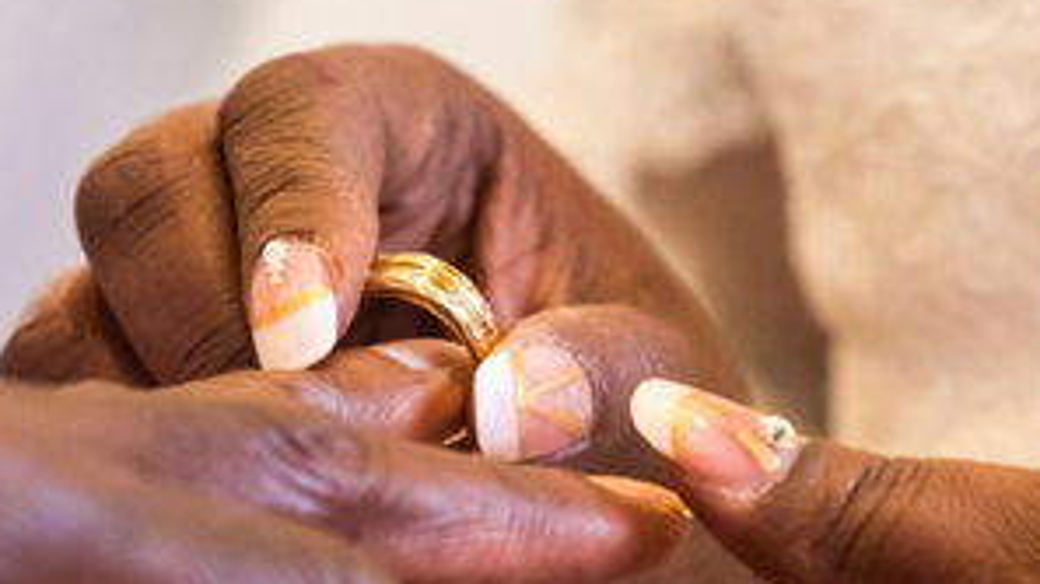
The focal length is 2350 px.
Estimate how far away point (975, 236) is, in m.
0.36
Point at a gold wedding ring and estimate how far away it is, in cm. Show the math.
Pixel: (439, 298)
Opposite edges: (376, 260), (498, 337)
Apparent size = √((498 − 376)² + (337 − 260)²) = 144 px
Physical size ≈ 1.9 cm
Depth = focal length × physical size ÷ apparent size = 2350 × 1.9 ÷ 144 = 31.0 cm
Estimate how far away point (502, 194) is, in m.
0.35
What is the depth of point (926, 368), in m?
0.38
